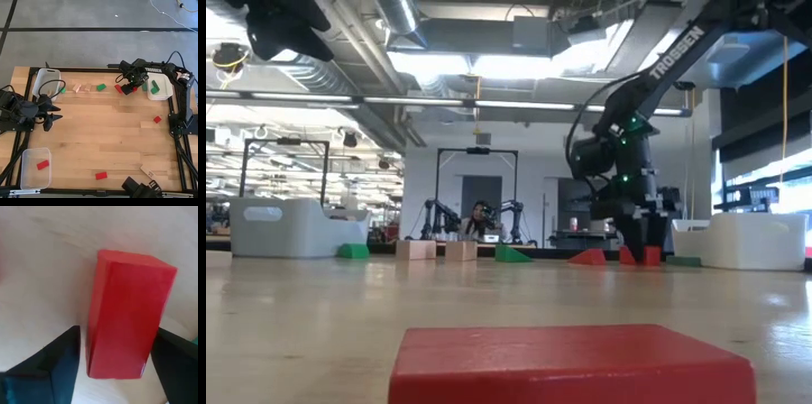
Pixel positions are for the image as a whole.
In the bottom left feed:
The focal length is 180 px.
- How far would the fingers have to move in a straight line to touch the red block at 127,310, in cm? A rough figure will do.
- 3 centimeters
